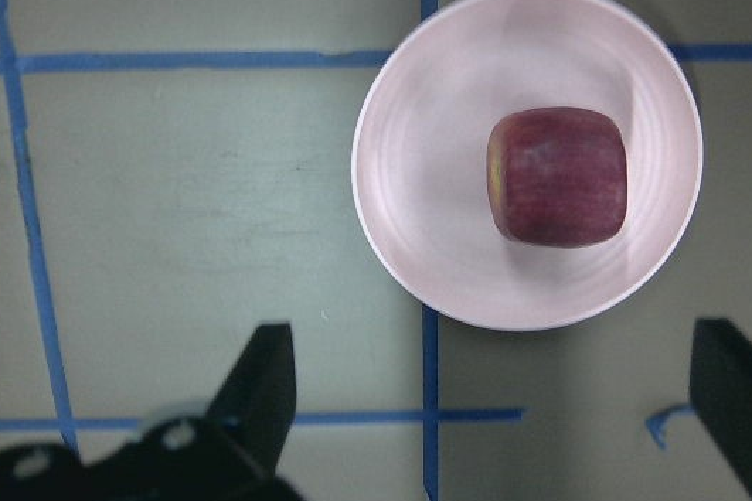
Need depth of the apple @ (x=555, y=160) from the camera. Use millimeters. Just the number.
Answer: 320
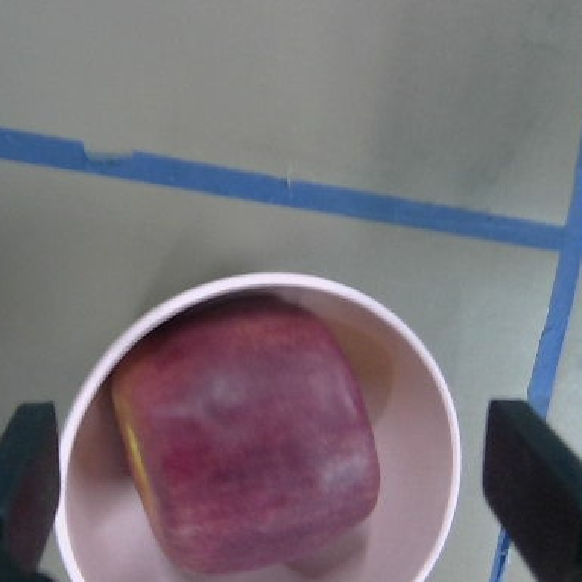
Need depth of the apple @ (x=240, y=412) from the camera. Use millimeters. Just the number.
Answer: 190
